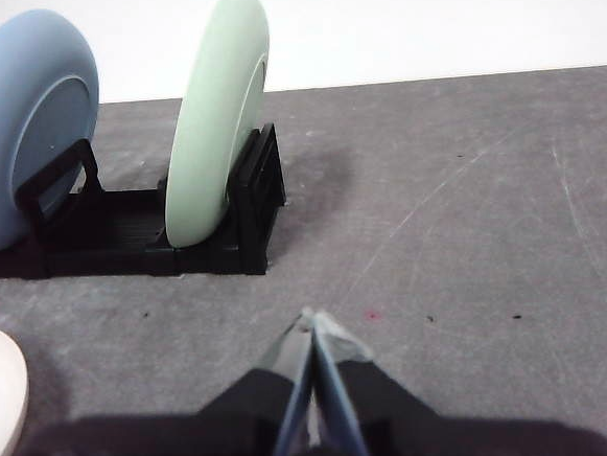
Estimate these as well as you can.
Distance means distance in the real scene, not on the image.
[request] Please give distance of the spot at (x=293, y=404) from the spot at (x=47, y=68). Answer in a sentence.
[reply] Taking depth into account, the spot at (x=293, y=404) and the spot at (x=47, y=68) are 33.4 centimeters apart.
[request] the spot at (x=419, y=342) or the spot at (x=531, y=209) nearer to camera
Answer in a sentence.
[reply] Of the spot at (x=419, y=342) and the spot at (x=531, y=209), the one in front from the camera's view is the spot at (x=419, y=342).
[request] what is distance of the spot at (x=115, y=404) to the camera
Answer in a sentence.
[reply] The range from the camera to the spot at (x=115, y=404) is 27.4 centimeters.
[request] I want to know how far the spot at (x=115, y=404) is from the spot at (x=419, y=342). Answer in a sentence.
[reply] In the real scene, the spot at (x=115, y=404) and the spot at (x=419, y=342) are separated by 18.2 centimeters, point to point.
[request] Can you tell me which is farther away, the spot at (x=293, y=404) or the spot at (x=27, y=142)? Answer in a sentence.
[reply] Between the spot at (x=293, y=404) and the spot at (x=27, y=142), the object deeper in the scene is the spot at (x=27, y=142).
[request] In three-dimensional space, how far apart are the spot at (x=27, y=142) and the spot at (x=215, y=140)? Answer in a sentence.
[reply] The spot at (x=27, y=142) and the spot at (x=215, y=140) are 15.7 centimeters apart.
